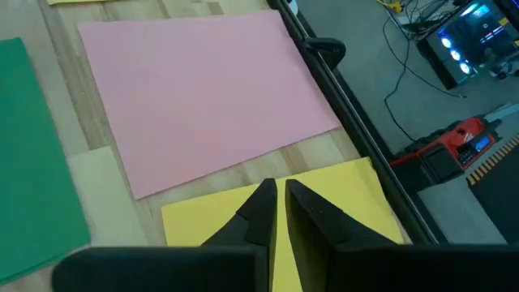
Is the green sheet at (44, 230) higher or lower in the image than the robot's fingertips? In the image, the green sheet at (44, 230) appears lower than the robot's fingertips.
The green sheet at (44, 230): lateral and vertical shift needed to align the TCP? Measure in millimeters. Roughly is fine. 201 mm left and 96 mm down should do it.
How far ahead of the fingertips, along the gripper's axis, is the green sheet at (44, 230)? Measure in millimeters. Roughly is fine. 96 mm more.
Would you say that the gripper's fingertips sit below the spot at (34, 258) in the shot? No.
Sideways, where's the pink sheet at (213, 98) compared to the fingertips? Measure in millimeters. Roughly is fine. Around 70 mm left.
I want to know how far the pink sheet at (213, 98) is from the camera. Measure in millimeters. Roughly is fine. The camera is 350 mm from the pink sheet at (213, 98).
